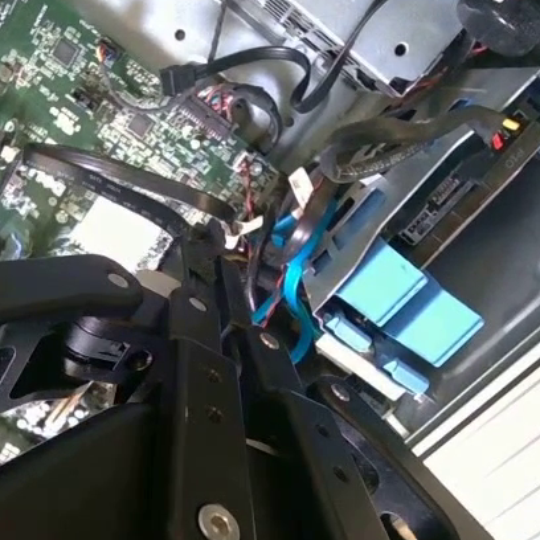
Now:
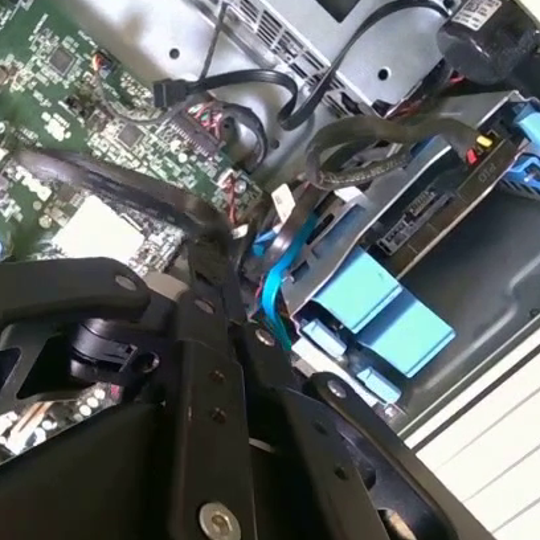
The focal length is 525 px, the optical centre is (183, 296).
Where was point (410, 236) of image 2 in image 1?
[434, 225]
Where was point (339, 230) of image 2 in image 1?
[360, 216]
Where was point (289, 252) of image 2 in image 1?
[309, 241]
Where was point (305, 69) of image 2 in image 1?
[317, 44]
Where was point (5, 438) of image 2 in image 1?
[41, 428]
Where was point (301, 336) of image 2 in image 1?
[324, 332]
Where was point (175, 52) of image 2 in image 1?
[180, 33]
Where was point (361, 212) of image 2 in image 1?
[383, 198]
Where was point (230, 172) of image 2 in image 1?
[245, 155]
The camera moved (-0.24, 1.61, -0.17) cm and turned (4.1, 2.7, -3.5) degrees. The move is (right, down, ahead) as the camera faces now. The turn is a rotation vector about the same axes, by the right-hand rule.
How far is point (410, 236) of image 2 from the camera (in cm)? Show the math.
In image 1: (434, 225)
Lens distortion: small
With the camera's turn undone = (434, 225) rotated by (-4.1, -2.7, 3.5) degrees = (405, 278)
Parallax in y = 278 - 236 = 42 px
Pixels from centre = 278 - 296 = -18 px
Depth = (focal length * move down - pixels from centre * move ahead) / parallax = (525 * 1.61 - (-18) * (-0.17)) / 42 = (845.25 - 3.06) / 42 = 842.19 / 42 = 20.1 cm
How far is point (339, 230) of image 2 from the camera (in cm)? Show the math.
In image 1: (360, 216)
Lens distortion: small
With the camera's turn undone = (360, 216) rotated by (-4.1, -2.7, 3.5) degrees = (335, 265)
Parallax in y = 265 - 230 = 35 px
Pixels from centre = 265 - 296 = -31 px
Depth = (focal length * move down - pixels from centre * move ahead) / parallax = (525 * 1.61 - (-31) * (-0.17)) / 35 = (845.25 - 5.27) / 35 = 839.98 / 35 = 24.0 cm
